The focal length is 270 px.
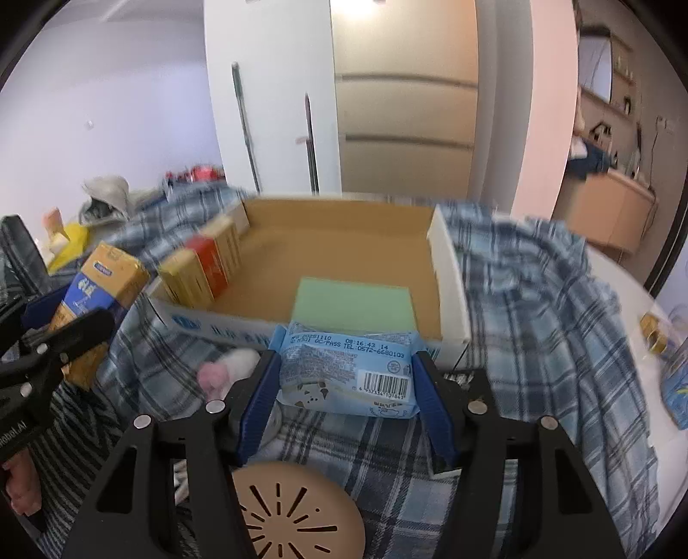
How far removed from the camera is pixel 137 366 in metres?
0.161

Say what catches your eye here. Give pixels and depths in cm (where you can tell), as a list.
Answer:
- tan round disc (293,516)
- cardboard tray (447,254): 20.7 cm
- pale blue tissue packet (348,370): 10.9 cm
- rumpled blue-and-white plaid cloth (529,293): 21.0 cm

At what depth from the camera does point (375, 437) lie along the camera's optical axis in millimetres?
136

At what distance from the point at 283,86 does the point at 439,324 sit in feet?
5.094

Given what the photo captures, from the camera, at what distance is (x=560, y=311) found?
0.180 metres

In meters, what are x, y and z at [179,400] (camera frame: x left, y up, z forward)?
(0.117, -0.081, 0.150)

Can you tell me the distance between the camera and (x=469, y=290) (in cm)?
22.8

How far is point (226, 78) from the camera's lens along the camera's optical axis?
1109mm

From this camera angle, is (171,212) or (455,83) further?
(455,83)

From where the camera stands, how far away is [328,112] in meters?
1.227

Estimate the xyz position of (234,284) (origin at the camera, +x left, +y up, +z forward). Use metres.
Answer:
(0.105, 0.002, 0.239)

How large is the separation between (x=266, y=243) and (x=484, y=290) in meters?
0.237

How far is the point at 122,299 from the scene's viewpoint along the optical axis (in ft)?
0.357

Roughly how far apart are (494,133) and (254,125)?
1.385m

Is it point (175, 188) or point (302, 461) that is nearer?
point (302, 461)

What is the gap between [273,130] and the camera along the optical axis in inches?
52.94

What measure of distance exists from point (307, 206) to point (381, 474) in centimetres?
27.1

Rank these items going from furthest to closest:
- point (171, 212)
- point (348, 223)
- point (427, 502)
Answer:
1. point (171, 212)
2. point (348, 223)
3. point (427, 502)
